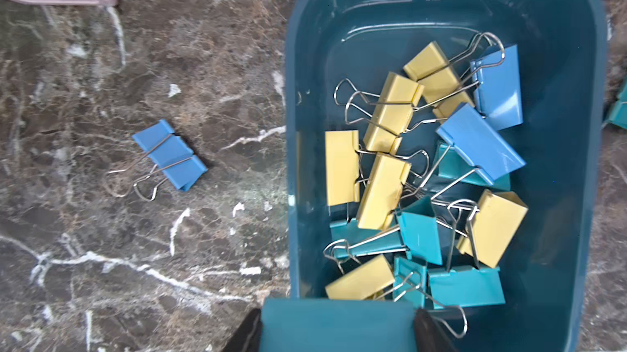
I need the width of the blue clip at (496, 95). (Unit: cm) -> 2.9 centimetres
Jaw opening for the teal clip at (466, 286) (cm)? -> 2.8 centimetres
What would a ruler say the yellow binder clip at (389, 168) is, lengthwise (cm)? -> 5.1 centimetres
